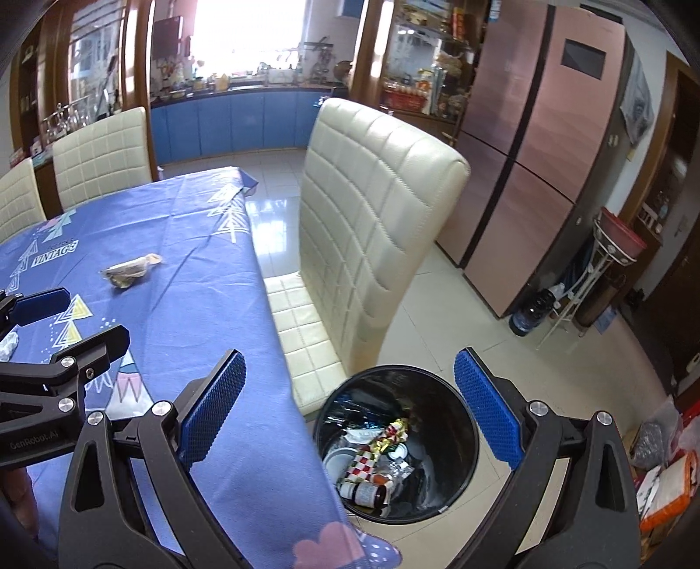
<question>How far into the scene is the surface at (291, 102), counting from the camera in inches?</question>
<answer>98.2 inches.</answer>
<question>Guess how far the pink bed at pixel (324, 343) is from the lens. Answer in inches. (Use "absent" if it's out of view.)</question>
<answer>absent</answer>
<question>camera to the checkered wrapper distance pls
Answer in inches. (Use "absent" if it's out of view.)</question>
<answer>15.4 inches.</answer>
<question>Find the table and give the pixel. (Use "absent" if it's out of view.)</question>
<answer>(197, 271)</answer>
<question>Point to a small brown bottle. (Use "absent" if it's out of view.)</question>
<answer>(363, 492)</answer>
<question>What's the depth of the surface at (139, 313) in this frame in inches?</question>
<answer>10.8 inches.</answer>
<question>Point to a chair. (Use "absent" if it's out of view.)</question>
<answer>(363, 227)</answer>
